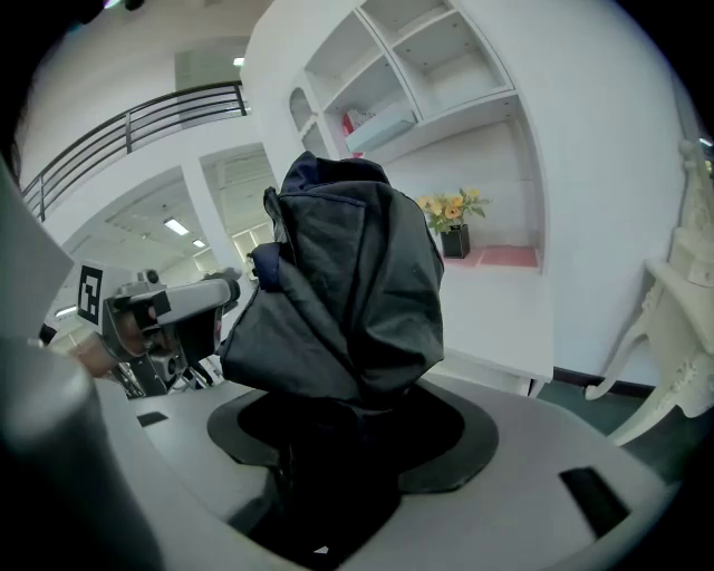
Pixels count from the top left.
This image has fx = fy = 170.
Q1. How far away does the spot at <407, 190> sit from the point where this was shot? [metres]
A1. About 0.756 metres.

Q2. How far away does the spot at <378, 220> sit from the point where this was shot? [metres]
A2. About 0.083 metres.

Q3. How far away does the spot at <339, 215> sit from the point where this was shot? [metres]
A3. About 0.081 metres.

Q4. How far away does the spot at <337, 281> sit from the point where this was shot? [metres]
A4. About 0.084 metres.

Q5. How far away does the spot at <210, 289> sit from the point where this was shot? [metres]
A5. About 0.114 metres.

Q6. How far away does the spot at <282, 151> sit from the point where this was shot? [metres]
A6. About 1.271 metres.

